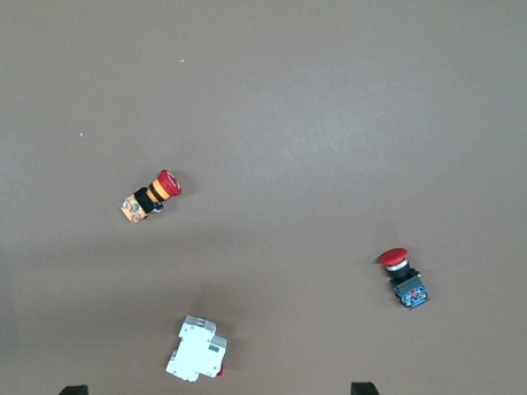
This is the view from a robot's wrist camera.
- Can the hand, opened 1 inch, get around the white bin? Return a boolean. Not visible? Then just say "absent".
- absent
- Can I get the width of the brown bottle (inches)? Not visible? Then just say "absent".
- absent
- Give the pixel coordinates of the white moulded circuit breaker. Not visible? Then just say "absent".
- x=198, y=349
